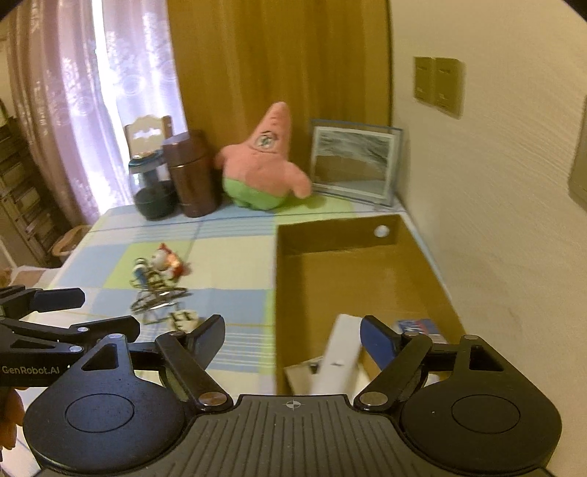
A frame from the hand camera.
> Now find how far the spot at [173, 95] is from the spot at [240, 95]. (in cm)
101.3 cm.
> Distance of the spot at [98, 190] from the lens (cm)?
155.4 cm.
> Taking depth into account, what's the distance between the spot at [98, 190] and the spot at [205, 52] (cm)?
158.5 cm.
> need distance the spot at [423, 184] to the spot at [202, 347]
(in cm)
49.7 cm.
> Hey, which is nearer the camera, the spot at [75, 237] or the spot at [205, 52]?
The spot at [205, 52].
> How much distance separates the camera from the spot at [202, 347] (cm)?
10.0 cm.
